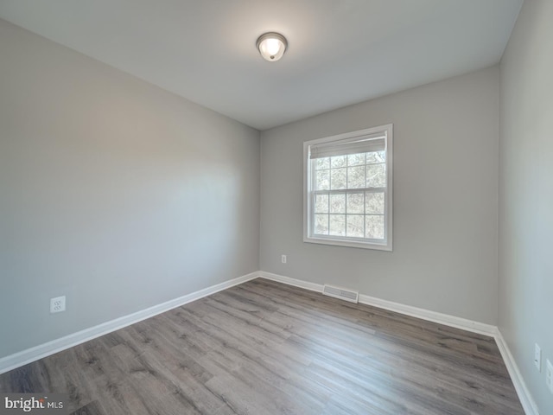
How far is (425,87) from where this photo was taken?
242 cm

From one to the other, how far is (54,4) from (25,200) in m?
1.39

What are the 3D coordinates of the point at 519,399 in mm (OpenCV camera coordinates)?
(1509, 1192, 1405)

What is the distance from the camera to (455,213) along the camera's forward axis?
7.45ft

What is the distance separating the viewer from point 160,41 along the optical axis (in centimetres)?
183

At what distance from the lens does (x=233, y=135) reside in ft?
11.3

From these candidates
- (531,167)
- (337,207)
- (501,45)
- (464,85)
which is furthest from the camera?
(337,207)

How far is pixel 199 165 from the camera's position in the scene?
2.97 meters

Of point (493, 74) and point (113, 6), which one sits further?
point (493, 74)

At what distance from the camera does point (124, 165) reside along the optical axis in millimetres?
2281

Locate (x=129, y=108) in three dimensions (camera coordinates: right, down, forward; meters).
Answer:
(-1.50, -1.01, 2.31)

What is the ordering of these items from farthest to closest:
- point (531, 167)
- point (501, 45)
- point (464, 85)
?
point (464, 85) > point (501, 45) > point (531, 167)

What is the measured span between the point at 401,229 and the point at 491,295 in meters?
0.94

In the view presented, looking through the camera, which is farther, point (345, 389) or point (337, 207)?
point (337, 207)

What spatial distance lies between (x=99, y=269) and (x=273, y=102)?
2614 mm

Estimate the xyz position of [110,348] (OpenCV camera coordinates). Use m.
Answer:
(-1.40, 1.19, 1.91)

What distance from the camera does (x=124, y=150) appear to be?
2.28 meters

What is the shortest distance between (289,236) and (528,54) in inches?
114

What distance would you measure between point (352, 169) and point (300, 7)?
6.25ft

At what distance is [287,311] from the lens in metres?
2.60

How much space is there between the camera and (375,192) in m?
2.80

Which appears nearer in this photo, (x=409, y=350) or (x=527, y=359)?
(x=527, y=359)

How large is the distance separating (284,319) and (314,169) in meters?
2.05
